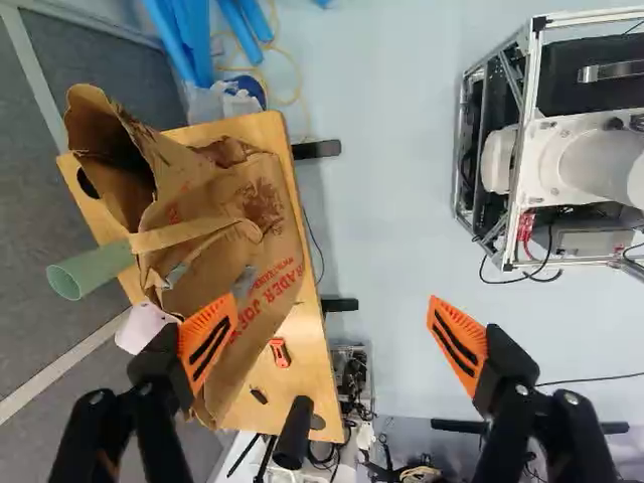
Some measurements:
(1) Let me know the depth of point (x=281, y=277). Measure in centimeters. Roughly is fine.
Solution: 49 centimeters from the camera.
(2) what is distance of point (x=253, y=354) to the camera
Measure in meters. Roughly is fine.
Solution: Estimated at 0.39 meters.
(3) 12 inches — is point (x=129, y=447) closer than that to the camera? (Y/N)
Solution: N
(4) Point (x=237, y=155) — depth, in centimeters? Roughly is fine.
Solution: About 42 centimeters from the camera.
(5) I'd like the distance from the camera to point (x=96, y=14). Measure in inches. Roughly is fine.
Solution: I'd estimate 28 inches.
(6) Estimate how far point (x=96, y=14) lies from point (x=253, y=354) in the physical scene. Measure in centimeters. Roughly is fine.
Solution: Around 116 centimeters.
